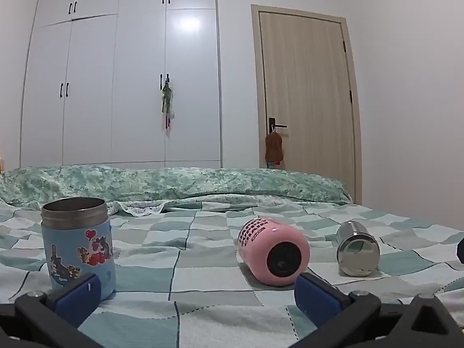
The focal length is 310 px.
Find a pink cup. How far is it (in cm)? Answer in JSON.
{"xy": [275, 251], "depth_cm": 36.1}
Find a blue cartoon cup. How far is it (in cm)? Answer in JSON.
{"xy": [76, 229], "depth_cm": 30.0}
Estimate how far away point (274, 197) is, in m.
1.134
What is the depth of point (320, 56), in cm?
230.7
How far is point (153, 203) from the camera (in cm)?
110.8
